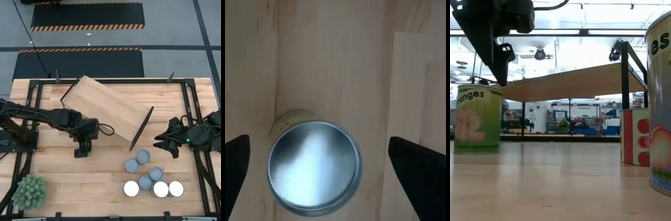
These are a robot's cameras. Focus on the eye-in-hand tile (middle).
[request] distance left right from fingers to the can near x=314, y=167?
[reply] 0.4 cm to the left
